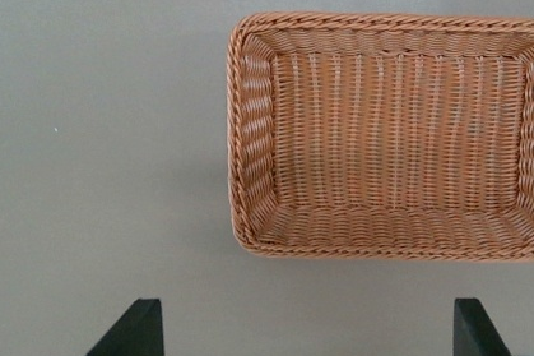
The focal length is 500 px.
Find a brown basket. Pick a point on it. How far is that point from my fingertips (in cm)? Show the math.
Where the fingertips would meet: pixel (309, 309), depth ≈ 16.4 cm
Brown basket: pixel (411, 137), depth ≈ 54.2 cm
Ahead = object depth - fingertip depth = 54.2 - 16.4 = 37.8 cm
Right of the fingertips ≈ 8.8 cm
Down from the fingertips ≈ -4.7 cm
Total distance = √(ahead² + right² + down²) = √(37.8² + 8.8² + (-4.7)²) = 39.1 cm
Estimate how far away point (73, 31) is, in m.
0.530
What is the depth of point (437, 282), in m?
0.568
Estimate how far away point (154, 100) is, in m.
0.540
